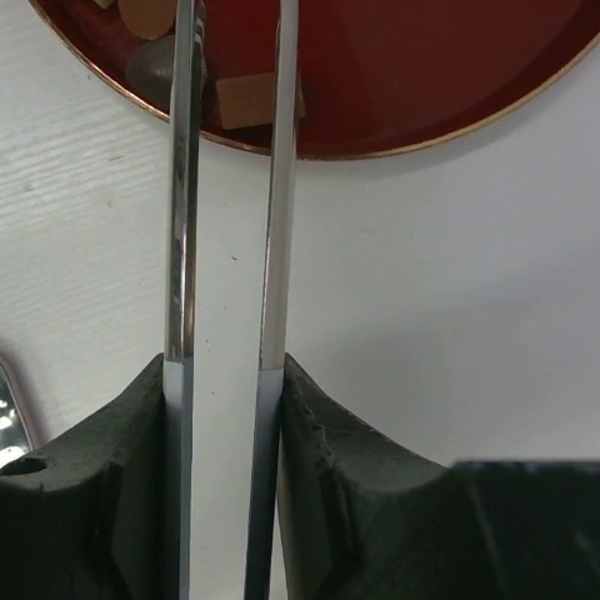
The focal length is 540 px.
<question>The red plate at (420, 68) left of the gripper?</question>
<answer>no</answer>
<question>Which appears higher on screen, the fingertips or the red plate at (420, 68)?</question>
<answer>the red plate at (420, 68)</answer>
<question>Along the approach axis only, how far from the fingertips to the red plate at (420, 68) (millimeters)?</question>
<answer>156 millimeters</answer>
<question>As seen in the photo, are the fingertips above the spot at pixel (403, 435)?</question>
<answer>yes</answer>
